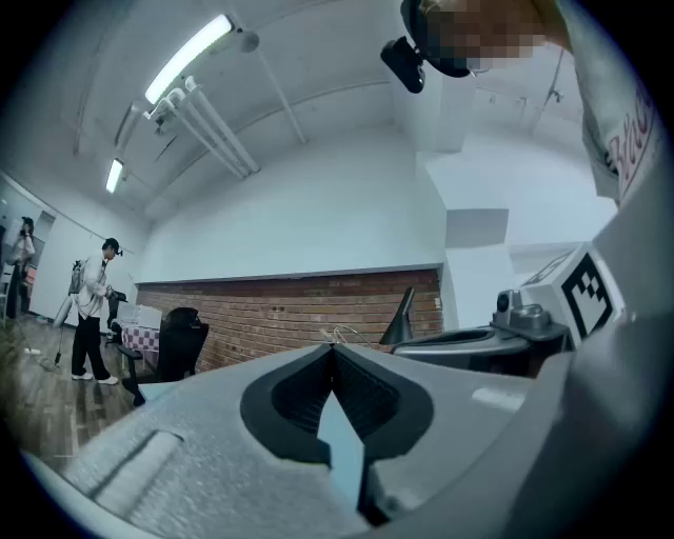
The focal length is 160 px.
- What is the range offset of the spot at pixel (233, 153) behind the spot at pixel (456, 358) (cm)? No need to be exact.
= 139
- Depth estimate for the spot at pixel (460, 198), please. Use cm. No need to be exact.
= 68
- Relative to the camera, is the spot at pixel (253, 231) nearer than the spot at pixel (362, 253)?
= no
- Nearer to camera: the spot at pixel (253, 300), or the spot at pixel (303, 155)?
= spot at pixel (253, 300)
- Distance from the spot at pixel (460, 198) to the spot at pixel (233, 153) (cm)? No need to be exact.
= 228
